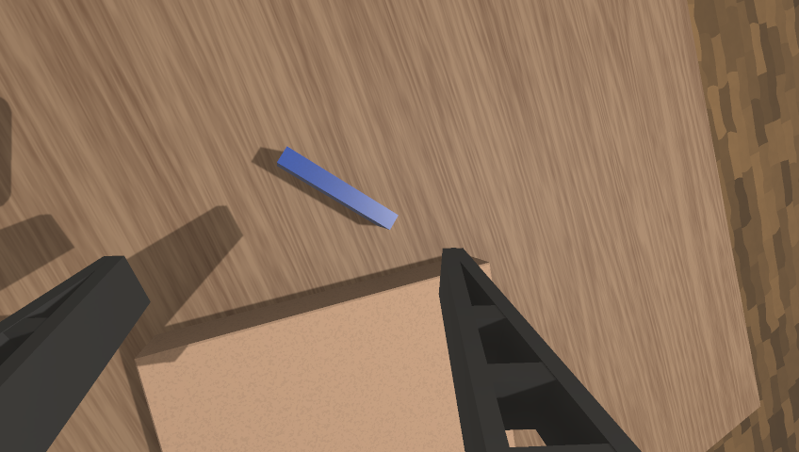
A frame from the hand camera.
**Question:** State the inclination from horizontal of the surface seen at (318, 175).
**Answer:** 0°

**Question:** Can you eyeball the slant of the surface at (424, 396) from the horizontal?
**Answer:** 0°

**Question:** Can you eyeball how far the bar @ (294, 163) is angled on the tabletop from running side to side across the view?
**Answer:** 31°

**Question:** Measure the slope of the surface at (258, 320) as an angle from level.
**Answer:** 89°

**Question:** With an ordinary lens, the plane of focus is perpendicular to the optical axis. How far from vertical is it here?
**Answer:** 71°

